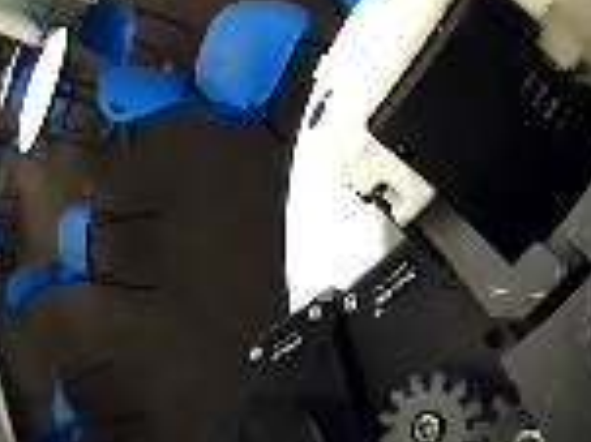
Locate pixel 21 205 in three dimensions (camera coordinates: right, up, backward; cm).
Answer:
(-438.6, -9.1, -363.1)

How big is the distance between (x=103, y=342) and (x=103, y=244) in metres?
0.852

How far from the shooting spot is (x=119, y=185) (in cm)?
222.3

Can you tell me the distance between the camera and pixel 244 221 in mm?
1639

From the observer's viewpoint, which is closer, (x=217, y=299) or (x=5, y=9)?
(x=217, y=299)

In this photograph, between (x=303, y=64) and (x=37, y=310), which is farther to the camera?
(x=37, y=310)

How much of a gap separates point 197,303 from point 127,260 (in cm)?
78.2

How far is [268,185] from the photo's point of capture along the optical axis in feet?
5.188

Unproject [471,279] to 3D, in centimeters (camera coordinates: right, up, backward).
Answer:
(21.8, -8.4, -36.0)

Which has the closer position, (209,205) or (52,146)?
(209,205)

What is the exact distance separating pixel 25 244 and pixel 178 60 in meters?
3.768

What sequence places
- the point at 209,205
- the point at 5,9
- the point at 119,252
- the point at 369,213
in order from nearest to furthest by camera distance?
the point at 369,213 < the point at 209,205 < the point at 119,252 < the point at 5,9

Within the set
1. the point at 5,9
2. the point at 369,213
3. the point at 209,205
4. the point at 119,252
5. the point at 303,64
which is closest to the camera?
the point at 369,213

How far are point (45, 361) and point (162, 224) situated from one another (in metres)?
2.917

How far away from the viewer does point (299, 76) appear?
153.5cm

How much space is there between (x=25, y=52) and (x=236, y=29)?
451.8 cm

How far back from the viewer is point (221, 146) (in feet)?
5.707

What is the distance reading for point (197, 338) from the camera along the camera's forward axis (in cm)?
174.5

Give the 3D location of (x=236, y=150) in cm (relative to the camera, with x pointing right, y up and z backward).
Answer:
(-33.9, 40.3, -168.2)

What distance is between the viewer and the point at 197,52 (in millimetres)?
1913

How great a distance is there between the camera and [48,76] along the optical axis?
1368 millimetres

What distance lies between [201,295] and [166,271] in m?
0.338

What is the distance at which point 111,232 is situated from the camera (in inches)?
87.59
